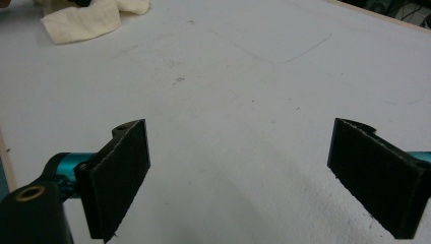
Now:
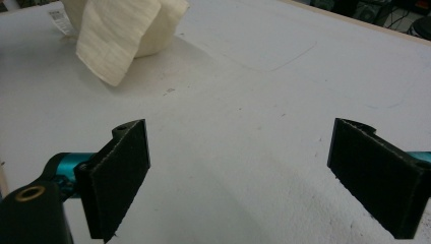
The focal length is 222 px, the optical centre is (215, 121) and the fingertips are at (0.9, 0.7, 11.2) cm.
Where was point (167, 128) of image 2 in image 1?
[177, 119]
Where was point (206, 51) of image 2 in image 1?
[217, 39]
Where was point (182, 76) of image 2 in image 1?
[192, 65]
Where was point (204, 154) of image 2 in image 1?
[216, 146]
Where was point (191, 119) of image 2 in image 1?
[202, 109]
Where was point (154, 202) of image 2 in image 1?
[164, 196]
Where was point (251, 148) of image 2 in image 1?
[265, 142]
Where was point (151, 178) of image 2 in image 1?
[162, 170]
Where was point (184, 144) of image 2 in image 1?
[195, 136]
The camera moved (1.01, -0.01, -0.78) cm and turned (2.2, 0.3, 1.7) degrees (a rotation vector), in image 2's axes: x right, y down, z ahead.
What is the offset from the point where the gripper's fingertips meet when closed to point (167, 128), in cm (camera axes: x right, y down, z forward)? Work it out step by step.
Match in image 1: (177, 119)
Lens distortion: small
Corrected for the turn = (177, 119) rotated by (-2.2, -0.3, -1.7) degrees = (176, 129)
Parallax in x = 176 - 167 = 9 px, too small to triangulate
Depth by eye ~ 21.1 cm
Right of the camera = (x - centre x) * depth / focal length = (167 - 215) * 21.1 / 222 = -4.6 cm
Down from the camera = (y - centre y) * depth / focal length = (128 - 121) * 21.1 / 222 = 0.7 cm
Offset = (right, down, depth) - fingertips = (-4.6, 0.7, 21.1) - (0.9, 0.7, 11.2) = (-5.5, 0.0, 9.9) cm
Is that point where the fingertips would close? no
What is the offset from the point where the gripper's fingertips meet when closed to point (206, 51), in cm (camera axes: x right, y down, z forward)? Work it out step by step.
Match in image 1: (217, 39)
Lens distortion: small
Corrected for the turn = (217, 39) rotated by (-2.2, -0.3, -1.7) degrees = (214, 49)
Parallax in x = 214 - 206 = 8 px, too small to triangulate
Depth by eye ~ 31.6 cm
Right of the camera ~ -1.2 cm
Down from the camera ~ -10.1 cm
Offset = (right, down, depth) - fingertips = (-1.2, -10.1, 31.6) - (0.9, 0.7, 11.2) = (-2.1, -10.8, 20.4) cm
Is that point where the fingertips would close? no
